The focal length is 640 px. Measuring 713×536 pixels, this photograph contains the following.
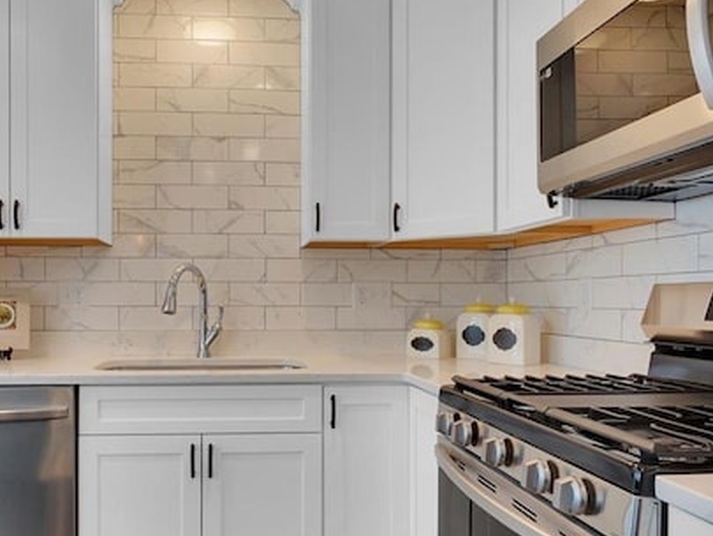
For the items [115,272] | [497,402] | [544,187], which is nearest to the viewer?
[497,402]

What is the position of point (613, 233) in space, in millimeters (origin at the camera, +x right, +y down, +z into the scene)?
(783, -102, 2102)

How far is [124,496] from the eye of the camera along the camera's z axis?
1921 millimetres

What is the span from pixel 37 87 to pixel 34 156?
9.7 inches

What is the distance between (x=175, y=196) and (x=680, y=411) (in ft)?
6.56

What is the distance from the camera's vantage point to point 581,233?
7.40 ft

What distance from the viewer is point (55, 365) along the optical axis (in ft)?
6.95

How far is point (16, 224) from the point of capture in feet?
7.20

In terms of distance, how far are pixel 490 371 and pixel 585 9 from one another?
114 centimetres

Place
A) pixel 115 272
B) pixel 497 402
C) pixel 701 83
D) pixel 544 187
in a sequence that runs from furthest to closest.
pixel 115 272
pixel 544 187
pixel 497 402
pixel 701 83

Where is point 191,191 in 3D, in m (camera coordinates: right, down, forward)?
(-0.69, -0.32, 2.64)

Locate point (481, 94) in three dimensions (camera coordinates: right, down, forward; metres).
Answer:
(0.41, -0.57, 2.23)

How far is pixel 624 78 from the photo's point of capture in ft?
4.72

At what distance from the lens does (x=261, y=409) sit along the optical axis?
2.03 metres

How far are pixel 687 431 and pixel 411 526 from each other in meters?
1.18

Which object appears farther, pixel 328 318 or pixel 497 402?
pixel 328 318

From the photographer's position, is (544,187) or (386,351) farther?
(386,351)

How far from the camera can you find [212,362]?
8.16ft

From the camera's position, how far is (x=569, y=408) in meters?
1.32

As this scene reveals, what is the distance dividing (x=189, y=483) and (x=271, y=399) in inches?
14.6

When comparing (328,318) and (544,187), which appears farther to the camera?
(328,318)

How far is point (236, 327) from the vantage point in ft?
8.66

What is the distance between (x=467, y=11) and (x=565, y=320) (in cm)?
111
